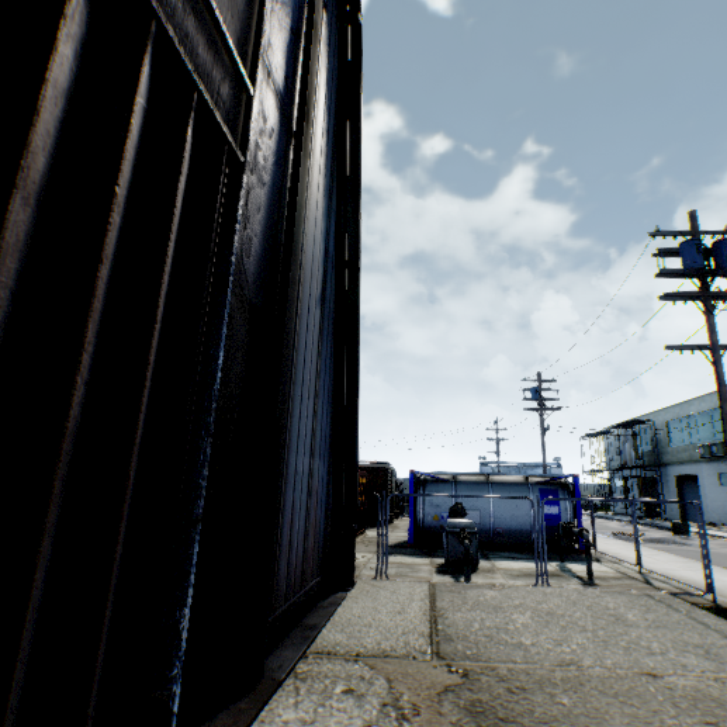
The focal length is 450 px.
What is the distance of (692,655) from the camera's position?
5037 millimetres

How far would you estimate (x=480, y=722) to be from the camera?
3.61 meters

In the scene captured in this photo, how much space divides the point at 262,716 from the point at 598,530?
103ft

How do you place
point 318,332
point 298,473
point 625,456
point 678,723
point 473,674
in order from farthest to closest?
1. point 625,456
2. point 318,332
3. point 298,473
4. point 473,674
5. point 678,723

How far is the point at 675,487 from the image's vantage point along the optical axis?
38250 millimetres

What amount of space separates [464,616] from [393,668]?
7.59 ft

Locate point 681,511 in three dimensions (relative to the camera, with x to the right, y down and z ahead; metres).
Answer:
(28.06, 13.04, 37.70)

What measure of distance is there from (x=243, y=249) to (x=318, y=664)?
433 centimetres

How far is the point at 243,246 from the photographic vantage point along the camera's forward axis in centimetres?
430

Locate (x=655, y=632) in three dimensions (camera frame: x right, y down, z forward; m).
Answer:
(4.03, 3.70, 5.90)

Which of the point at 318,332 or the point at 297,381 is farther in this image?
the point at 318,332

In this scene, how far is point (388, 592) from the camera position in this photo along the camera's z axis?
8038 millimetres

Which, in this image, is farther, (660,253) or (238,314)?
(660,253)

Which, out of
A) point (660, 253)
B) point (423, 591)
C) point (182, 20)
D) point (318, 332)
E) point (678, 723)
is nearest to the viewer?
point (182, 20)

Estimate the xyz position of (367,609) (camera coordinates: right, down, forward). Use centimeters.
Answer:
(9, 380, 693)

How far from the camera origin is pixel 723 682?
4.32m

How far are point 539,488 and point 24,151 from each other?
1922cm

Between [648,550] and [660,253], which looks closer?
[660,253]

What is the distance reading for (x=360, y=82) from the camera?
9.14 m

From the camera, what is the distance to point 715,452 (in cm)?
3150

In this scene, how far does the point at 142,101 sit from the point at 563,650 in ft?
21.7

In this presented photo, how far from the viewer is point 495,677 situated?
4.47m

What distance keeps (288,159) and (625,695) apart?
6.75 metres
